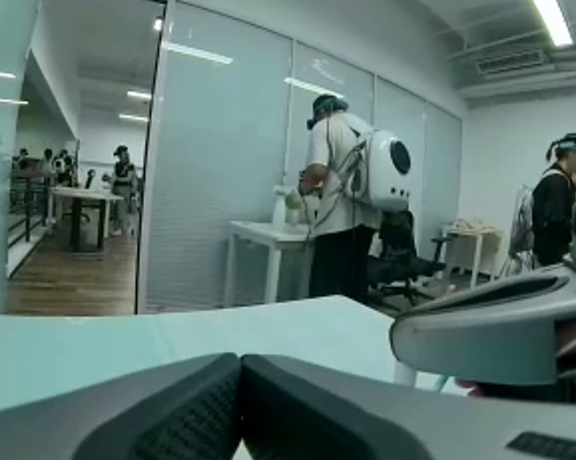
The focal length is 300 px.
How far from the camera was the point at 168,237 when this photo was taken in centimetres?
187.2

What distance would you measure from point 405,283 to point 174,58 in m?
2.829

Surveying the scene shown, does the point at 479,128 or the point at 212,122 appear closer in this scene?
the point at 212,122

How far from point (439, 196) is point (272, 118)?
2.679 meters

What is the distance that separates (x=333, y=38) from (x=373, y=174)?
182.0 centimetres

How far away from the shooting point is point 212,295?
2122 millimetres

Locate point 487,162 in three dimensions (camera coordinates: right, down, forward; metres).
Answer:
(2.856, -0.900, 3.934)

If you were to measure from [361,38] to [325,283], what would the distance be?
97.28 inches

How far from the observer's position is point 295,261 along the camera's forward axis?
2.464 meters

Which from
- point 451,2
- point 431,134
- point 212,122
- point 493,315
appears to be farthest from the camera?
point 431,134

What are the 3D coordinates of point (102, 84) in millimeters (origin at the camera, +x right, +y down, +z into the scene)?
(-1952, -1560, 2598)

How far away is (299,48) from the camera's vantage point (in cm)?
225.7

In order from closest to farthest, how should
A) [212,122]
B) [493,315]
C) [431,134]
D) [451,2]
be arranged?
[493,315] < [212,122] < [451,2] < [431,134]

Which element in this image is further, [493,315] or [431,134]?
[431,134]

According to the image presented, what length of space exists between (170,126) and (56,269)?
6.186 ft

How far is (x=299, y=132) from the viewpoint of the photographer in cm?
235.5

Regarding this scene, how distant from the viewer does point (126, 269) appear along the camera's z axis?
2.779 m

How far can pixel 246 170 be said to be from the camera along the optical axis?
213.0cm

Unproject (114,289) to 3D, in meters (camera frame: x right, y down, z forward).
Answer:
(-1.442, 0.535, 2.260)

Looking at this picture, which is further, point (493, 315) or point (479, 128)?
point (479, 128)

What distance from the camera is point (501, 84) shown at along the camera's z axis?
343.1 cm

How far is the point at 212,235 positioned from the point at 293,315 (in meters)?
1.582

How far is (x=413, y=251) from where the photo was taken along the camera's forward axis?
264.3 centimetres
